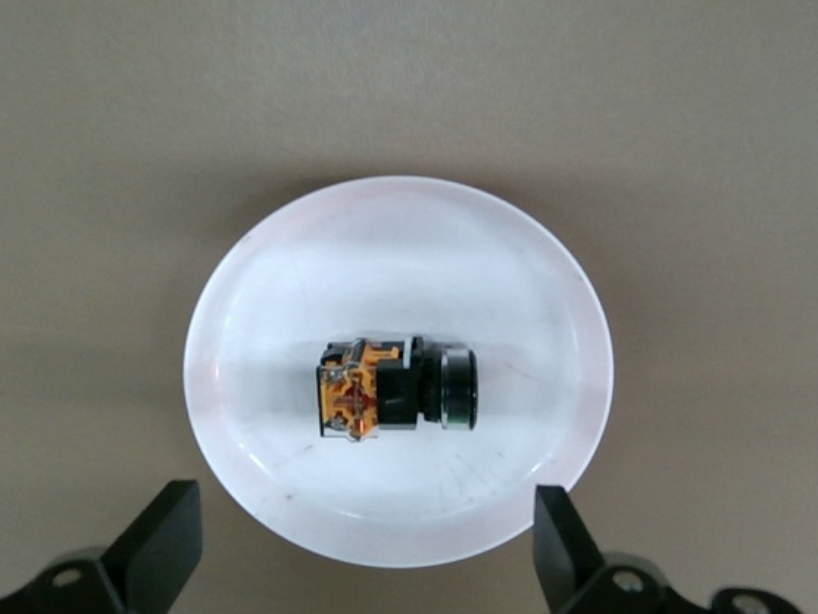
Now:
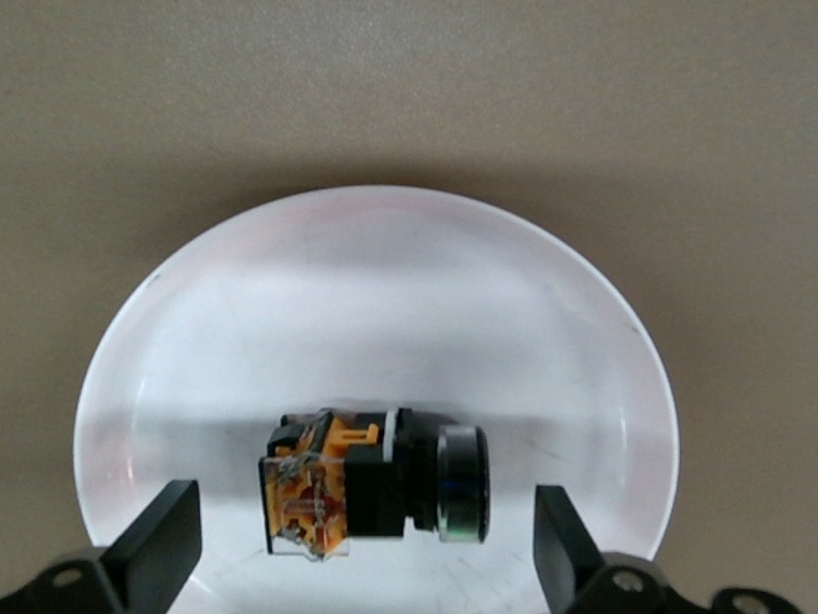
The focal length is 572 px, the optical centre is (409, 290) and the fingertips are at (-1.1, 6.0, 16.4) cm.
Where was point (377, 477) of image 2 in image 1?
[399, 380]
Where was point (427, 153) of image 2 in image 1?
[436, 153]
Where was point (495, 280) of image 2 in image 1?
[484, 245]
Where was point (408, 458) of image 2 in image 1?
[420, 369]
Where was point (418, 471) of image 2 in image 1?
[427, 378]
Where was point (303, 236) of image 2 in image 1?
[347, 211]
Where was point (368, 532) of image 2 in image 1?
[392, 421]
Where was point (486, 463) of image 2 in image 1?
[475, 373]
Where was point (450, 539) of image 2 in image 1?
[450, 427]
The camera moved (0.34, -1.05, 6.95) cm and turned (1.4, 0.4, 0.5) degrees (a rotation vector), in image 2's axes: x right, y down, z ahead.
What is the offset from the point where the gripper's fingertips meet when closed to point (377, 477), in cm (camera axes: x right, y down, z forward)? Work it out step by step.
Match in image 1: (399, 380)
Lens distortion: small
With the camera's turn undone = (399, 380) rotated by (-1.4, -0.4, -0.5) degrees = (396, 394)
Disparity in y = 394 - 477 = -83 px
Pixels from centre = 394 - 290 = 104 px
Depth = (focal length * move down - pixels from centre * move ahead) / disparity = (572 * (-1.05) - 104 * 6.95) / (-83) = (-600.6 - 722.8) / (-83) = -1323.4 / (-83) = 15.9 cm
Right of the camera = (x - centre x) * depth / focal length = (377 - 409) * 15.9 / 572 = -0.9 cm
Down from the camera = (y - centre y) * depth / focal length = (477 - 290) * 15.9 / 572 = 5.2 cm
Offset = (right, down, depth) - fingertips = (-0.9, 5.2, 15.9) - (-1.1, 6.0, 16.4) = (0.2, -0.8, -0.5) cm
If I closed now, would that point be between the fingertips? yes
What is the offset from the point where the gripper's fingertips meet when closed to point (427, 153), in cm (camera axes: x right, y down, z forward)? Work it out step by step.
Match in image 1: (436, 153)
Lens distortion: small
With the camera's turn undone = (436, 153) rotated by (-1.4, -0.4, -0.5) degrees = (431, 168)
Disparity in y = 168 - 153 = 15 px
Pixels from centre = 168 - 290 = -122 px
Depth = (focal length * move down - pixels from centre * move ahead) / disparity = (572 * (-1.05) - (-122) * 6.95) / 15 = (-600.6 - (-847.9)) / 15 = 247.3 / 15 = 16.5 cm
Right of the camera = (x - centre x) * depth / focal length = (427 - 409) * 16.5 / 572 = 0.5 cm
Down from the camera = (y - centre y) * depth / focal length = (153 - 290) * 16.5 / 572 = -4.0 cm
Offset = (right, down, depth) - fingertips = (0.5, -4.0, 16.5) - (-1.1, 6.0, 16.4) = (1.6, -10.0, 0.1) cm
If I closed now, would that point be between the fingertips? no
